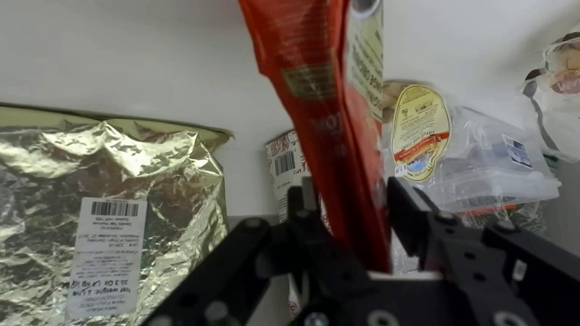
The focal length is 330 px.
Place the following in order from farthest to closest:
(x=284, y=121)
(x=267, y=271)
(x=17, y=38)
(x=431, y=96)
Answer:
1. (x=284, y=121)
2. (x=431, y=96)
3. (x=17, y=38)
4. (x=267, y=271)

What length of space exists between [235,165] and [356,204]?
1.113 feet

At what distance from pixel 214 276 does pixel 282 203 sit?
1.082ft

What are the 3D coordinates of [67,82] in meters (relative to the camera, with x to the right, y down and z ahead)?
(-0.185, -0.067, 0.277)

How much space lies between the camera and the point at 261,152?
48.3cm

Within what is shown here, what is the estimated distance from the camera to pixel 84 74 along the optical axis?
26.9 cm

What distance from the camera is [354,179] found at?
131 mm

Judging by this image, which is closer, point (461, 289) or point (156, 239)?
point (461, 289)

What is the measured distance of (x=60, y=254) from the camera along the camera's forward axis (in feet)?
0.983

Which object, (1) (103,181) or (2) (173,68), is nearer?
(2) (173,68)

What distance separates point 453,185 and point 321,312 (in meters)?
0.381

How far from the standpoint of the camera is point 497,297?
0.078 metres

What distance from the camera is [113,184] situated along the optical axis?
1.086ft

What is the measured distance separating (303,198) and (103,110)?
0.884 feet

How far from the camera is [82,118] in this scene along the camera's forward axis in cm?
31.7

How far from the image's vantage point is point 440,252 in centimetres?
10.4

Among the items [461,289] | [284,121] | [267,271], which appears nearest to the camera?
[461,289]

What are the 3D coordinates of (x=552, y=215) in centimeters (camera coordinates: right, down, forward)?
(57.6, 11.5, 73.0)

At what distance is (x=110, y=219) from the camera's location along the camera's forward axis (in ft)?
1.070

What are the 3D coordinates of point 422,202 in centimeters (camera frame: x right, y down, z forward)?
(5.6, 1.6, 14.1)

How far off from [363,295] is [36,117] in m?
0.334

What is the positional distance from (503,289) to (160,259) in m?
0.333

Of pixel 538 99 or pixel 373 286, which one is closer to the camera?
pixel 373 286
